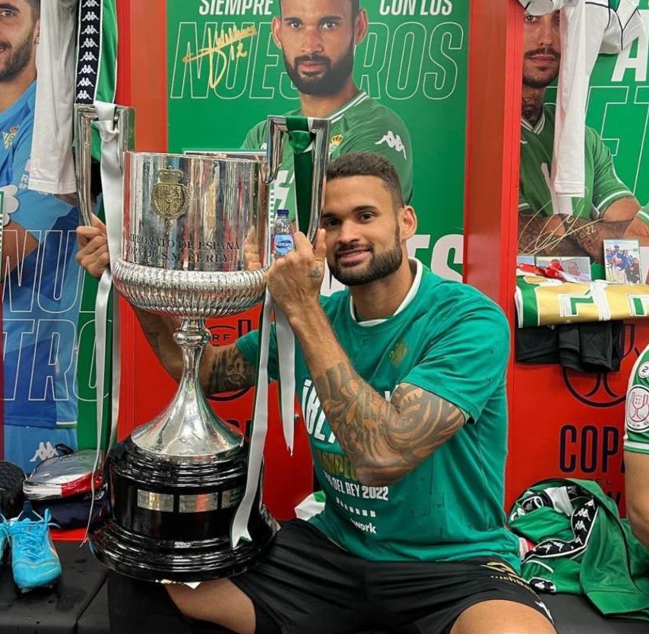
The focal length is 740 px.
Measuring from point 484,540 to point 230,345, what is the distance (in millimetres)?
688

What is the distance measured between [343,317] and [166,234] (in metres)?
0.47

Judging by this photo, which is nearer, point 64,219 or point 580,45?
point 580,45

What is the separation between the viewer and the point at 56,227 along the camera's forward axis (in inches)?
97.9

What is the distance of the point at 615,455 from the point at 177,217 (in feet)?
5.04

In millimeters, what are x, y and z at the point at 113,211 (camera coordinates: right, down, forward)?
(-387, -193, 1351)

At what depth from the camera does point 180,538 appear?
1287 millimetres

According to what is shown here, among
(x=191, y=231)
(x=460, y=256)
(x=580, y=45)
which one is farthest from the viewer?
(x=460, y=256)

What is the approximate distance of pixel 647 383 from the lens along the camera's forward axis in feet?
4.95

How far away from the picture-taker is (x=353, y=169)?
1449 millimetres

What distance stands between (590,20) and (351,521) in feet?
5.21

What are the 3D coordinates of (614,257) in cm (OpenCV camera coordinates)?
(92, -19, 236)

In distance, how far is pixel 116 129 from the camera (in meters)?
1.32

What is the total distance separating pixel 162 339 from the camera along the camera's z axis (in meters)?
1.59

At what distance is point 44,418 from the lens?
2.54 metres

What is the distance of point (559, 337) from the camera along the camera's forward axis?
2058mm

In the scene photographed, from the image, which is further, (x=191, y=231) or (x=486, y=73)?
(x=486, y=73)

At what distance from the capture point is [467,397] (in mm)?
1293

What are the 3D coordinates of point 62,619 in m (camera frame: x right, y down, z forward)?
(-0.53, 0.61, 1.50)

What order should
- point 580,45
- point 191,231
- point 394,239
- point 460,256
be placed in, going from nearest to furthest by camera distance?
point 191,231
point 394,239
point 580,45
point 460,256

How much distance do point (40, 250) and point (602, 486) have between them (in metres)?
1.94

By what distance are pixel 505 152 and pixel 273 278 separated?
101 centimetres

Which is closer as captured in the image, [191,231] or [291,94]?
[191,231]
